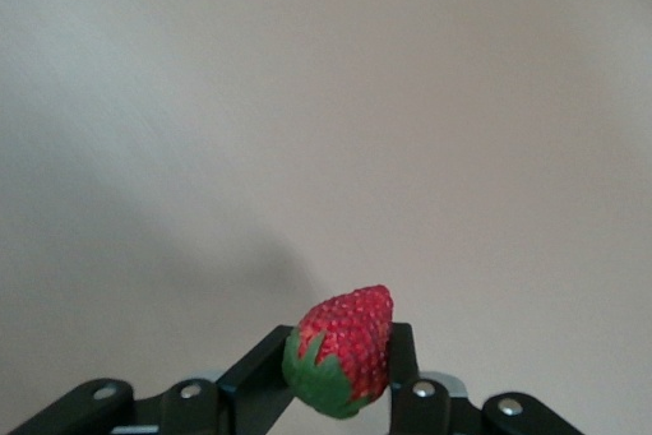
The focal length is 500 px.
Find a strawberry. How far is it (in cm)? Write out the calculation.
Pixel: (333, 365)
Opposite edges: (331, 416), (340, 296)
Size in the image = sqrt((340 - 331)^2 + (416 - 296)^2) = 120 px
Real size: about 3.1 cm
Depth = focal length * real size / size in the image = 500 * 3.1 / 120 = 12.9 cm
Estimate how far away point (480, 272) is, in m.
0.229
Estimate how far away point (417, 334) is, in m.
0.218
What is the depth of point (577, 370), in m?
0.226
